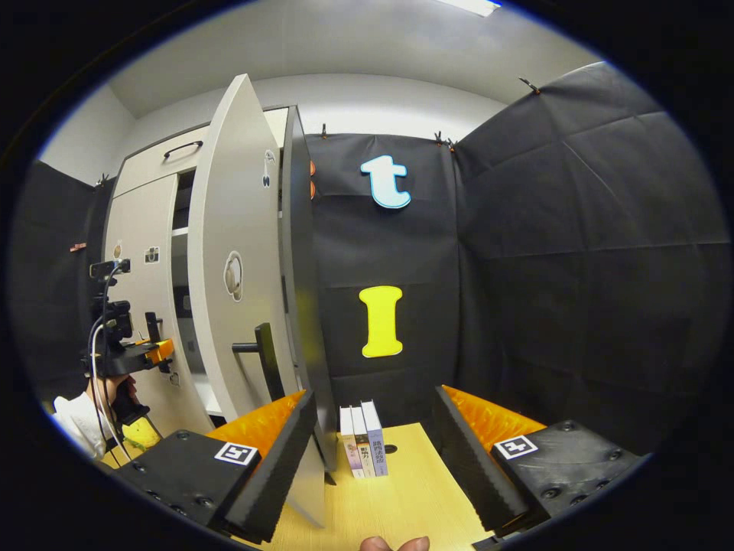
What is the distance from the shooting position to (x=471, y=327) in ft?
2.132

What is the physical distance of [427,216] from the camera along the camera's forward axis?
636mm

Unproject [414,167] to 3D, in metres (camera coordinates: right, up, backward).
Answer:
(0.143, 0.377, -0.617)

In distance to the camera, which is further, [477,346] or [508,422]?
[477,346]

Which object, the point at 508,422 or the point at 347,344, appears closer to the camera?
the point at 508,422

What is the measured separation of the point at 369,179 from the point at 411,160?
164 mm

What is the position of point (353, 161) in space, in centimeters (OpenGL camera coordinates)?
(-3.8, 36.5, -57.3)

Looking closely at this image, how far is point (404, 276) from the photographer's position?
0.630m

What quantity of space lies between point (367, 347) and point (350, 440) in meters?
0.375

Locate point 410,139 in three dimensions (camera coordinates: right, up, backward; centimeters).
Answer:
(13.6, 50.1, -60.3)

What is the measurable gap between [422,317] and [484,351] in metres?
0.268

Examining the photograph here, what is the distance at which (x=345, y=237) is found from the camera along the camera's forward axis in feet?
1.915

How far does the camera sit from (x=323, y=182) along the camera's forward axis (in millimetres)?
562

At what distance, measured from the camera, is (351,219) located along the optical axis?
585 mm

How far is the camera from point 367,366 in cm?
60.9

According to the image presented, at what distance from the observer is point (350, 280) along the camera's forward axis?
59.2cm

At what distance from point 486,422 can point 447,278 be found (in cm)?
61.9

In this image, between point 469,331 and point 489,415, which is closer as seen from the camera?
point 489,415

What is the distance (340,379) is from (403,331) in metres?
0.237

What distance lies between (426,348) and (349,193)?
549 mm

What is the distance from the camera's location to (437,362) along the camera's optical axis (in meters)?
0.666
